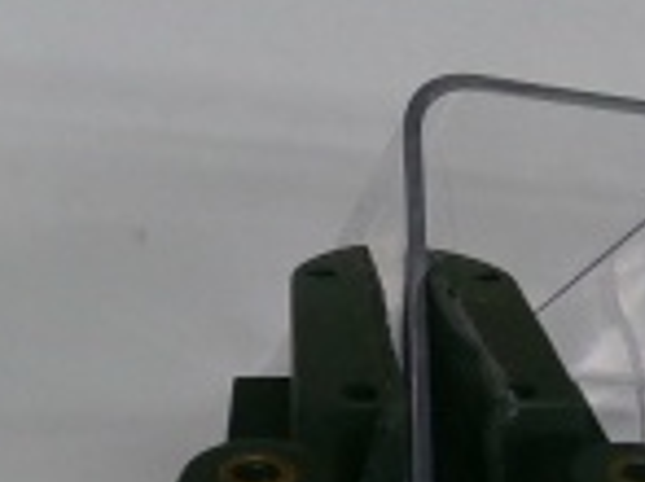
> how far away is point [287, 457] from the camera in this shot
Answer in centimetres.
Point [287, 457] sits 7.6 centimetres from the camera.
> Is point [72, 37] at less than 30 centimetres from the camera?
Yes
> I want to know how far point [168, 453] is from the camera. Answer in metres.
The camera is separated from point [168, 453] by 0.184 metres.
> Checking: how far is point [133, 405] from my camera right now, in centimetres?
Seen from the camera, point [133, 405] lies at a depth of 18.5 centimetres.
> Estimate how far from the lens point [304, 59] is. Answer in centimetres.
Seen from the camera, point [304, 59] lies at a depth of 23.2 centimetres.
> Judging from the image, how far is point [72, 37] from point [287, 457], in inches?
distance from point [72, 37] to point [287, 457] is roughly 6.3 inches
